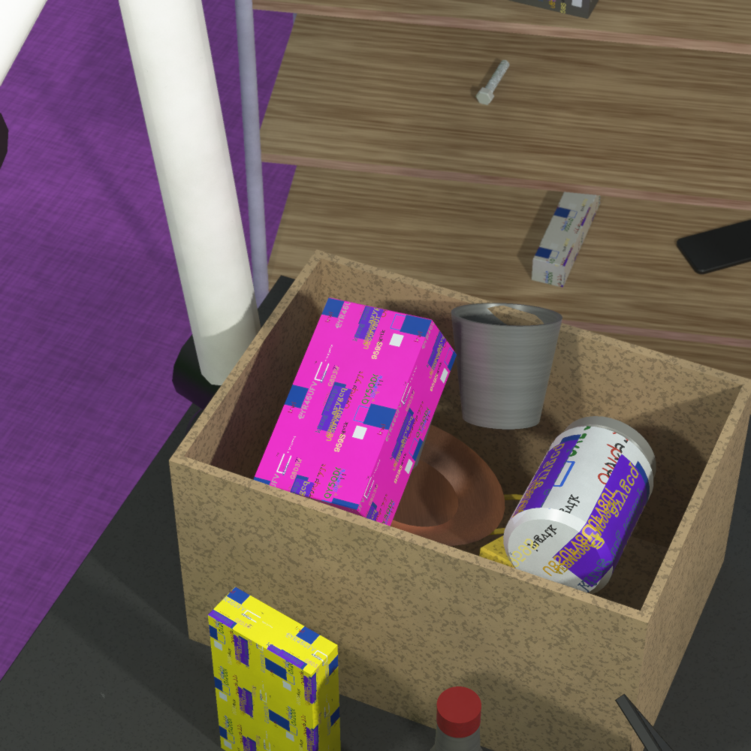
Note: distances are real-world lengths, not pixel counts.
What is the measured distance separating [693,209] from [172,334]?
770 millimetres

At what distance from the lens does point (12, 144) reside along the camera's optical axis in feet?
10.862

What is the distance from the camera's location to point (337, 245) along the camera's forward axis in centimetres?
277.3

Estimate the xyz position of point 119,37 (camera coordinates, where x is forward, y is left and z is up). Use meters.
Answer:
(3.512, 0.436, 0.575)

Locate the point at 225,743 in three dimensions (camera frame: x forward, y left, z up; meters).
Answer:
(1.627, 0.118, -0.290)

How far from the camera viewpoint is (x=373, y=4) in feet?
7.812

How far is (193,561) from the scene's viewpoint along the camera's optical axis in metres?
1.635

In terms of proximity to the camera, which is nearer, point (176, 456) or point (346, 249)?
point (176, 456)

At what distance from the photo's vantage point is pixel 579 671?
1518 millimetres

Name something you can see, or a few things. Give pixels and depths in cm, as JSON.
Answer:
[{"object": "cup", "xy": [503, 364], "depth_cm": 160.5}, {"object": "jar", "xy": [582, 504], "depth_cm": 153.0}]

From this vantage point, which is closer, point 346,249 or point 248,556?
point 248,556

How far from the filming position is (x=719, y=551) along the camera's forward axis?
5.639 ft

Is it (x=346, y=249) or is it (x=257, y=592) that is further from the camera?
(x=346, y=249)

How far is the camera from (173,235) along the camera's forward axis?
5.326ft

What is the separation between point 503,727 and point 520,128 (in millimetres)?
1139

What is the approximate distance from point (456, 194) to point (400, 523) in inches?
50.46

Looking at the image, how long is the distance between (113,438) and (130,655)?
3.859 ft

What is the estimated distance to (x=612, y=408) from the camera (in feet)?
5.545
